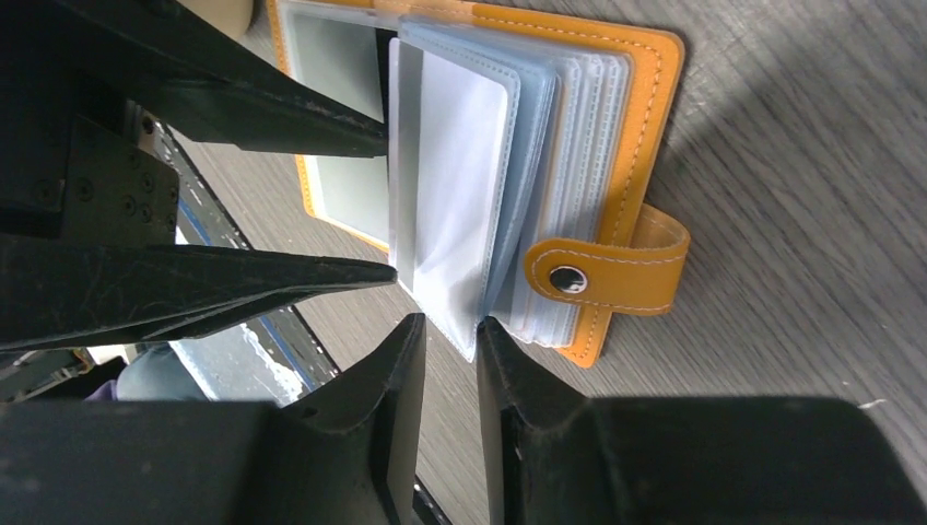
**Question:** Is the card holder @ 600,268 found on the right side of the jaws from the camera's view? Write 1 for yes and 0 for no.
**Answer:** 1

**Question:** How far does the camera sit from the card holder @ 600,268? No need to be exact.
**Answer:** 118mm.

